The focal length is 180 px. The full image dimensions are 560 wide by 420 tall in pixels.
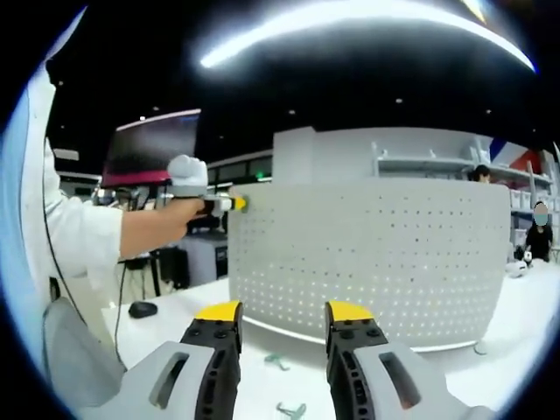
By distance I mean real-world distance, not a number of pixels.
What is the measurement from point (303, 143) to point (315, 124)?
383mm

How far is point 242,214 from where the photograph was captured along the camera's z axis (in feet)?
1.522

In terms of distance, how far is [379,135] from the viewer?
8.145 feet

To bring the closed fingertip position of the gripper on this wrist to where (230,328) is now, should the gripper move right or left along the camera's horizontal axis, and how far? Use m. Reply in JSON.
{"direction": "left", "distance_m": 0.035}

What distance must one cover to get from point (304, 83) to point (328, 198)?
7.198 feet

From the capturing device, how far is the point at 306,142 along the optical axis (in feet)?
9.444

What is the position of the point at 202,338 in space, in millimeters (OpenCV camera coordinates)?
(-35, 52, 62)

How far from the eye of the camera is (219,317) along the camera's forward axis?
0.080 meters

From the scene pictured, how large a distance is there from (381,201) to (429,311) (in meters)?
0.255

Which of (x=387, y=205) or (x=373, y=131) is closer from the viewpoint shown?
(x=387, y=205)

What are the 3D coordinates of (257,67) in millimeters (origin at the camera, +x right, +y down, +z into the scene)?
(-296, -1717, 1610)

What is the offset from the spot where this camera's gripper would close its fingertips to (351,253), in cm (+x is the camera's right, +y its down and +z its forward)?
(12.1, 1.6, 21.3)

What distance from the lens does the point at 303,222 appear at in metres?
0.388

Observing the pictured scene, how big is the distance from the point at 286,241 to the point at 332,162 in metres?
2.762

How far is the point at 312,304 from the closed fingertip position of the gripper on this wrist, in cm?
28.7

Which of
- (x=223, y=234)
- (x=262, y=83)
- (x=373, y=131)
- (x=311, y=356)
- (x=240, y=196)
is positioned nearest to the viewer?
(x=311, y=356)

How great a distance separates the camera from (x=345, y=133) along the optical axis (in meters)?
2.763

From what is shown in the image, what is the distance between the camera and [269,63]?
1.537 m

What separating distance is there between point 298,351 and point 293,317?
0.287 feet

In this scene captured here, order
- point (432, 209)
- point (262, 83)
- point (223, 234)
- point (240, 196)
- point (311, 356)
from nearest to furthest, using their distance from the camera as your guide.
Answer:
point (432, 209), point (311, 356), point (240, 196), point (262, 83), point (223, 234)

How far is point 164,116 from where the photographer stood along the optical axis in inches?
25.55

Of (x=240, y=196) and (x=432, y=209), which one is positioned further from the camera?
(x=240, y=196)

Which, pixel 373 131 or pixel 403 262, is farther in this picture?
pixel 373 131

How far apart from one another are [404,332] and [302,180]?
275.0cm

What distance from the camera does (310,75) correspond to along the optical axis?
1695 millimetres

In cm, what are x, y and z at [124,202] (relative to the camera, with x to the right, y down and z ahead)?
(-340.4, -30.7, 288.8)

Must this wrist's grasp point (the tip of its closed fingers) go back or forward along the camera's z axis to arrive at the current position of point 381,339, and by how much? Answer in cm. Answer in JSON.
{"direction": "back", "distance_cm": 6.8}
